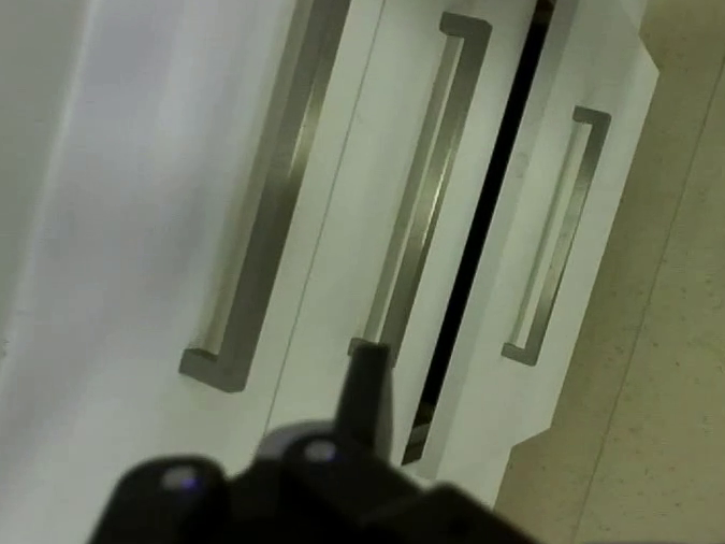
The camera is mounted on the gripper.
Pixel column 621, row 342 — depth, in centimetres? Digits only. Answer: 108.8
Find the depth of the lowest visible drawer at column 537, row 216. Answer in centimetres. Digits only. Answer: 70.8
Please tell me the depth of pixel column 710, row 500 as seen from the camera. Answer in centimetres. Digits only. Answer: 100.6
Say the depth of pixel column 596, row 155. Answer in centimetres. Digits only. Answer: 73.1
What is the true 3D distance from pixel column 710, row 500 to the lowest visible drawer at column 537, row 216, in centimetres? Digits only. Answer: 55.6
